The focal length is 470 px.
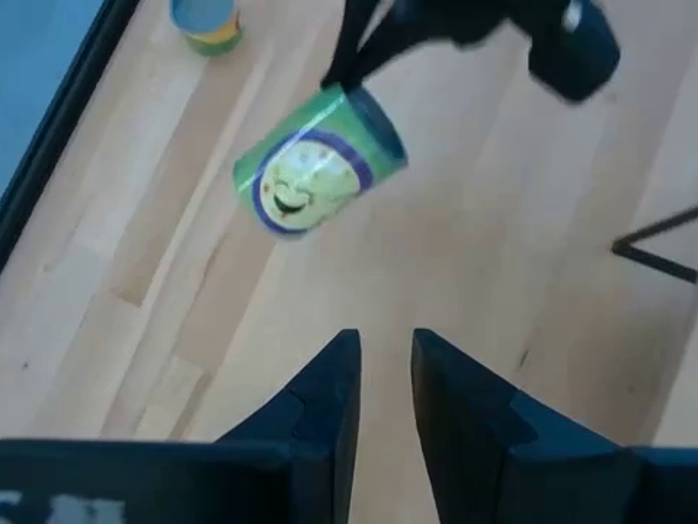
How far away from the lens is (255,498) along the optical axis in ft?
0.12

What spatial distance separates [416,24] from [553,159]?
10.37 inches

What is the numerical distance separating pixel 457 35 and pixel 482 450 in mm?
194

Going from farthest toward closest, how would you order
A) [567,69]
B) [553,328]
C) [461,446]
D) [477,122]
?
[477,122]
[553,328]
[567,69]
[461,446]

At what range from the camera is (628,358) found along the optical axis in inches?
15.44

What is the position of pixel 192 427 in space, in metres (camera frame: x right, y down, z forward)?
(-0.138, 0.146, 0.409)

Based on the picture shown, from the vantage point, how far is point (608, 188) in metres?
0.42

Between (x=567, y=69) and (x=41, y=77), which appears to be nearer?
(x=567, y=69)

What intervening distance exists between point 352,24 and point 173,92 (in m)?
0.31

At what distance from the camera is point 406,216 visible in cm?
42.7

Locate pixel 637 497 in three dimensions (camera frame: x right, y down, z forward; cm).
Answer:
(2.2, 1.8, 3.6)

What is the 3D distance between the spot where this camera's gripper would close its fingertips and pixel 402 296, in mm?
308

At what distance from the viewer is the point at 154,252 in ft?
1.44

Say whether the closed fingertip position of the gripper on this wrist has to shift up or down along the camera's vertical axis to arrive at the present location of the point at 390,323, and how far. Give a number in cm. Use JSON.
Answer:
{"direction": "down", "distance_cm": 3.4}

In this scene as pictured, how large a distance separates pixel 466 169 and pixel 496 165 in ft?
0.09

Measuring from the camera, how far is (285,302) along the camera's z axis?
422 millimetres

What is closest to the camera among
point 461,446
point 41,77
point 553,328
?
point 461,446

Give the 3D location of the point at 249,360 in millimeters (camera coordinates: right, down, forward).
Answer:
(-89, 87, 416)

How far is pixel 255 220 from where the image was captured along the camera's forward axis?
437 mm

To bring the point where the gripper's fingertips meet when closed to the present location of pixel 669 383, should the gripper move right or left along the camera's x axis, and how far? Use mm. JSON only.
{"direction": "right", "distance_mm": 165}

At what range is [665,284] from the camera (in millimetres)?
400

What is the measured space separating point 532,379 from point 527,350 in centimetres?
2.4

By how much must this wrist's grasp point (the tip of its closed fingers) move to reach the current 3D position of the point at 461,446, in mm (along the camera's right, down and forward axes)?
(10, 8, -37)

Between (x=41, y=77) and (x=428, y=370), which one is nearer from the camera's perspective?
(x=428, y=370)

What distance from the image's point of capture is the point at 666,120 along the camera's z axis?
423 mm

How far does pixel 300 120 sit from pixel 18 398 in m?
0.39
